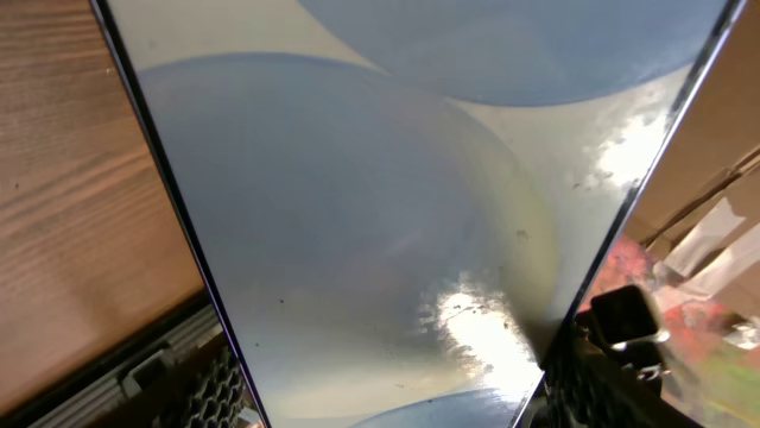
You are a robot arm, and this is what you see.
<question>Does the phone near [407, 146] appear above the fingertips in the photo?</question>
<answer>Yes.</answer>
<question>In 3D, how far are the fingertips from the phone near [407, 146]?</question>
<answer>2.2 inches.</answer>
